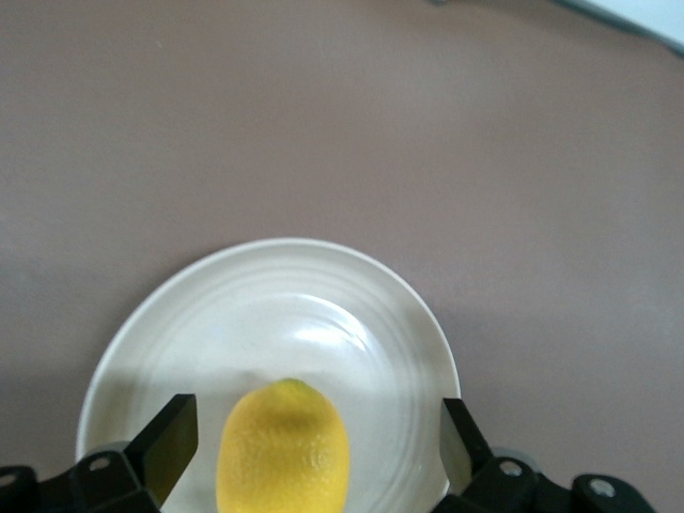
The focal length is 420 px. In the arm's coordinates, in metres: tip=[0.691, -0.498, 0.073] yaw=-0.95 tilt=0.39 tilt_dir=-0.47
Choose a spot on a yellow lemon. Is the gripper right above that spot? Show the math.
Yellow lemon: at (283, 449)
Where the gripper would land: (306, 404)
Offset right in the picture ≈ -0.011 m
Offset up in the picture ≈ -0.014 m
Picture right, in the arm's axes = (cos(yaw), sin(yaw)) = (cos(-0.95), sin(-0.95)) = (0.582, -0.813)
Picture up, in the arm's axes = (-sin(yaw), cos(yaw)) = (0.813, 0.582)
Move = offset right × picture right + offset up × picture up = -0.011 × (0.582, -0.813) + (-0.014) × (0.813, 0.582) = (-0.018, 0.001) m
Target = tip + move = (0.691, -0.498) + (-0.018, 0.001) = (0.673, -0.497) m
Length of the move = √((-0.018)² + 0.001²) = 0.018 m
Lined up (within 0.02 m)? 0.018 < 0.02, so yes
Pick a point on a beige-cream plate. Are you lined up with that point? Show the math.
Beige-cream plate: at (321, 300)
Where the gripper would land: (306, 404)
Offset right in the picture ≈ 0.022 m
Offset up in the picture ≈ 0.046 m
Picture right, in the arm's axes = (cos(yaw), sin(yaw)) = (cos(-0.95), sin(-0.95)) = (0.582, -0.813)
Picture up, in the arm's axes = (-sin(yaw), cos(yaw)) = (0.813, 0.582)
Move = offset right × picture right + offset up × picture up = 0.022 × (0.582, -0.813) + 0.046 × (0.813, 0.582) = (0.050, 0.009) m
Target = tip + move = (0.691, -0.498) + (0.050, 0.009) = (0.741, -0.489) m
Length of the move = √(0.050² + 0.009²) = 0.051 m
Lined up (within 0.02 m)? 0.051 ≥ 0.02, so no
